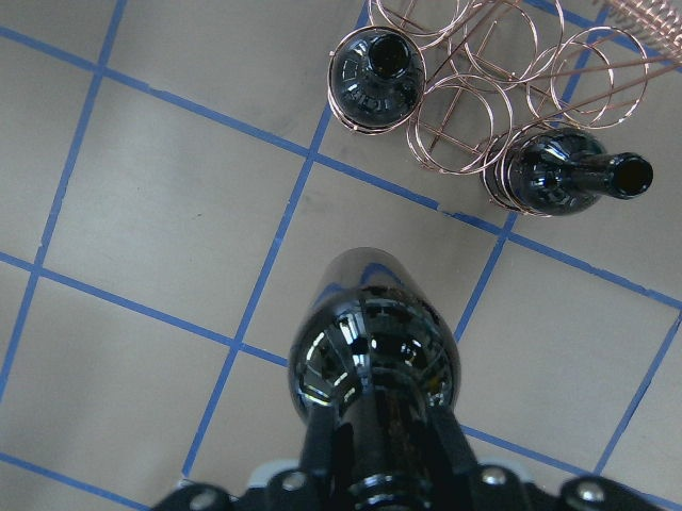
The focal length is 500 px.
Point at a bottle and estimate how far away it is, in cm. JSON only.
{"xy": [559, 170], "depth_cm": 38.2}
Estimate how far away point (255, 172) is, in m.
0.56
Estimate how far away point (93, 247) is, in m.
0.57
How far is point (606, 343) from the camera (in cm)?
59.6
